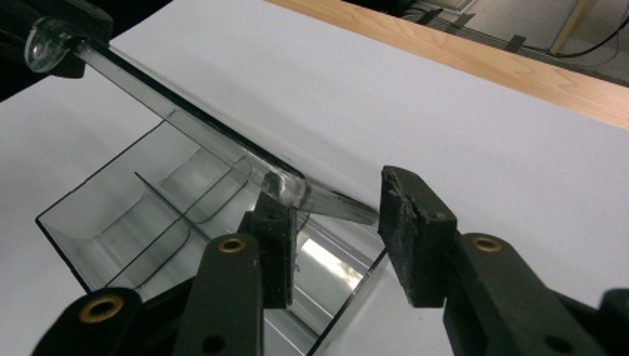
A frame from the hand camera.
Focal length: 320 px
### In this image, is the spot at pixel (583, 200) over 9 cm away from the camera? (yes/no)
yes

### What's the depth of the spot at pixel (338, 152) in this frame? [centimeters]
approx. 25.8 cm

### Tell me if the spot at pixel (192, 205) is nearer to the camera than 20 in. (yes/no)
yes

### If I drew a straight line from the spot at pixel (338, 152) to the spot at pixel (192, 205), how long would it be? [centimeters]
approx. 11.9 cm

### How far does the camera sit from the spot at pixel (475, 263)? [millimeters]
approx. 64 mm

